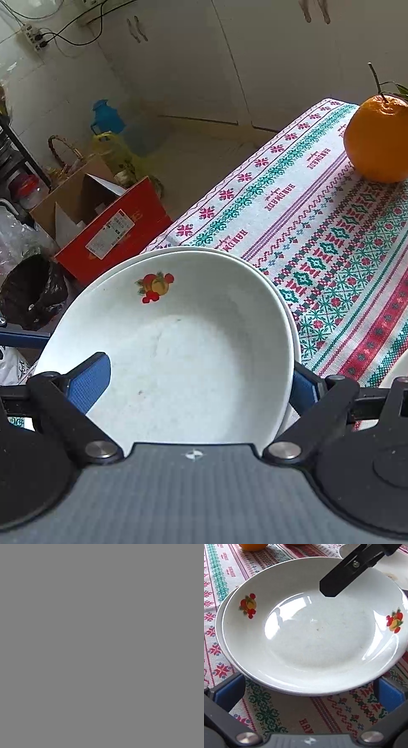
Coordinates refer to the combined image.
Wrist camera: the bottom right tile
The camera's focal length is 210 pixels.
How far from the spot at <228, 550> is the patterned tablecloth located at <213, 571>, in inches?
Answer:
approx. 3.8 in
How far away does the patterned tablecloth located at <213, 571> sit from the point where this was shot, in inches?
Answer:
approx. 12.5 in
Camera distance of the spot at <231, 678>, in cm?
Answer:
approx. 12.6 cm
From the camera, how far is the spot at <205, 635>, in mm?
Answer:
approx. 219 mm
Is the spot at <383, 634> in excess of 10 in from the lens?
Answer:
no
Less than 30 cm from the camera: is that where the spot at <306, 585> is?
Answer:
yes
